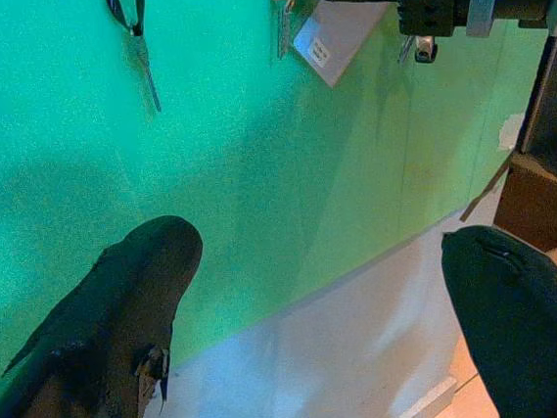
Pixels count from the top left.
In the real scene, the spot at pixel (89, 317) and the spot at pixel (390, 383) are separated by 76.7 cm, point to point.
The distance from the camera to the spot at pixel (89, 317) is 6.2 cm.
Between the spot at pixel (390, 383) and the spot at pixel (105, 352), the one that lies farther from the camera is the spot at pixel (390, 383).
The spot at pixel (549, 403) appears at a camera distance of 6.5 cm.
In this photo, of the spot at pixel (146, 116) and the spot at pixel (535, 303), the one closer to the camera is the spot at pixel (535, 303).
